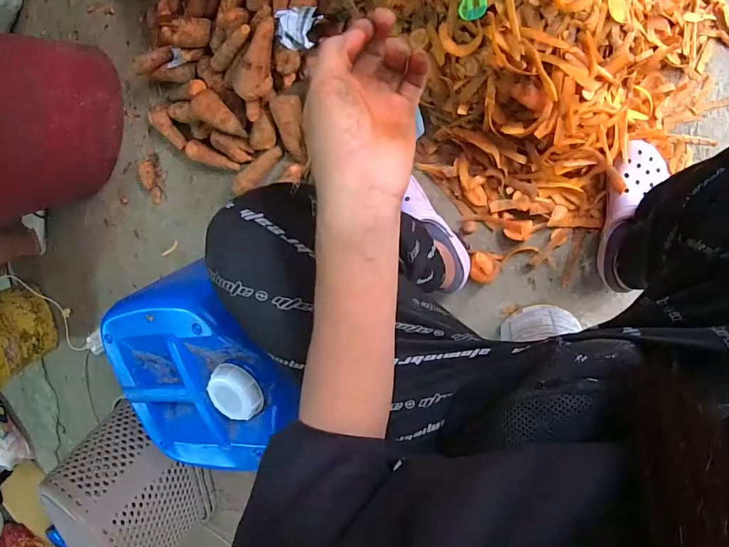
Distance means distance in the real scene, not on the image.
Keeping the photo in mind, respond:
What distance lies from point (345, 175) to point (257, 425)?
41.1cm

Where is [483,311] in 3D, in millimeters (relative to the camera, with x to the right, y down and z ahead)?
(200, 67, 734)

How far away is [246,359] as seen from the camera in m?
0.519

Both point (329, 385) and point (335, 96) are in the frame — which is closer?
point (335, 96)

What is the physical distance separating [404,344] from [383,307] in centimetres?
9.0

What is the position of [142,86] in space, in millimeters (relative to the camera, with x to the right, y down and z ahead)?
(-501, -382, 813)

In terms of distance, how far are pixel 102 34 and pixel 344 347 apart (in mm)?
1032

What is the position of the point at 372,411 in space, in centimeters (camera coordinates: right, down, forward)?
(0.4, 10.9, 33.8)

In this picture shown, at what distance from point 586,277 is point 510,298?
0.135 meters

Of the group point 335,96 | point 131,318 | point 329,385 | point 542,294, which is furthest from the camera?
point 542,294

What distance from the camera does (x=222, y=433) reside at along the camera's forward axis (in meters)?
0.545

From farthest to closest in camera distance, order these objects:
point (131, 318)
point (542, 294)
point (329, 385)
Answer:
1. point (542, 294)
2. point (131, 318)
3. point (329, 385)

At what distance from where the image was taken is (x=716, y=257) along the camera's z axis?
0.283 meters

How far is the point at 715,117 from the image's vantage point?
514 mm

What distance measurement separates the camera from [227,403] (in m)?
0.504

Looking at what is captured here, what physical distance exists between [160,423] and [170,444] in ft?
0.113

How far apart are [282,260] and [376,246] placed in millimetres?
89

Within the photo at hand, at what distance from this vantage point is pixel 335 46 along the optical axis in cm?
23.7

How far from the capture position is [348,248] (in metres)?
0.263

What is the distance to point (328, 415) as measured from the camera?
321 millimetres

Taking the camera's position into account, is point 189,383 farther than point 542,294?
No

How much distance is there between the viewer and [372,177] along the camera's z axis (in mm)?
244
